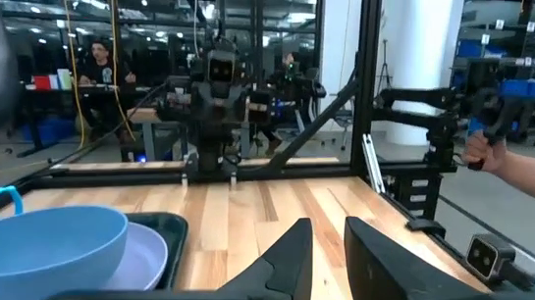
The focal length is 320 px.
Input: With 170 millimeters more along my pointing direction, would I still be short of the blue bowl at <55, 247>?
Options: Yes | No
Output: Yes
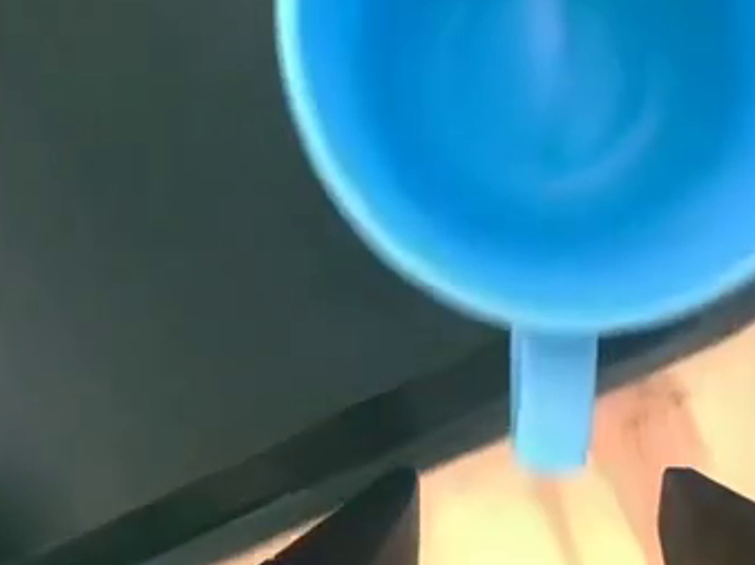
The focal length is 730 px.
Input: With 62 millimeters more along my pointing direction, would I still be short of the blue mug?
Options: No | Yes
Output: Yes
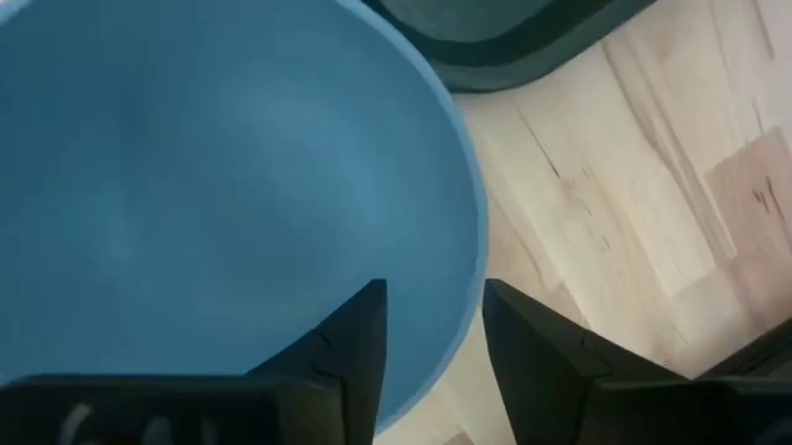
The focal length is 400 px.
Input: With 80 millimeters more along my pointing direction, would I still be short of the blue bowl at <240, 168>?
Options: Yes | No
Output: No
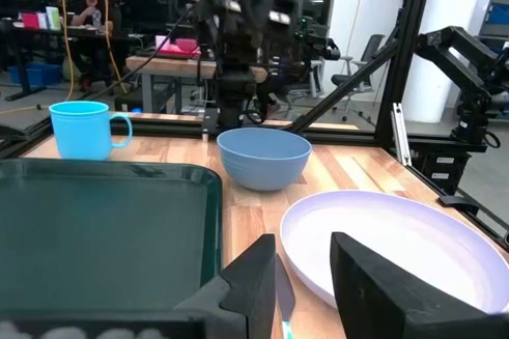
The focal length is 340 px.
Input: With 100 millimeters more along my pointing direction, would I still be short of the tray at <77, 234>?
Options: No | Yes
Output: Yes
